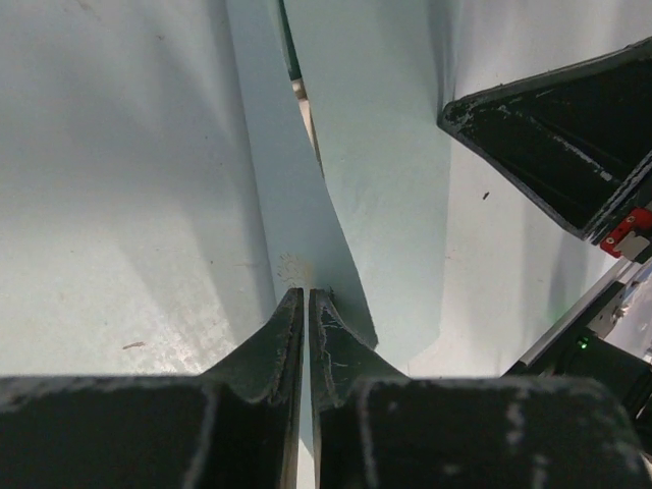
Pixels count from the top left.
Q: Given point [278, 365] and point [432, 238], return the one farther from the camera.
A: point [432, 238]
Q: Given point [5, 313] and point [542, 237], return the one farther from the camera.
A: point [542, 237]
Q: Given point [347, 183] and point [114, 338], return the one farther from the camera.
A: point [347, 183]
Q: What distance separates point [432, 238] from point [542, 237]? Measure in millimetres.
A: approx. 134 millimeters
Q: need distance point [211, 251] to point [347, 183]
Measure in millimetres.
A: approx. 67 millimeters
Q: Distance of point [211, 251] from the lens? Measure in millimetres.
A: approx. 161 millimeters
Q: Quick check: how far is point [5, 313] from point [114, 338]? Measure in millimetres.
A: approx. 35 millimeters
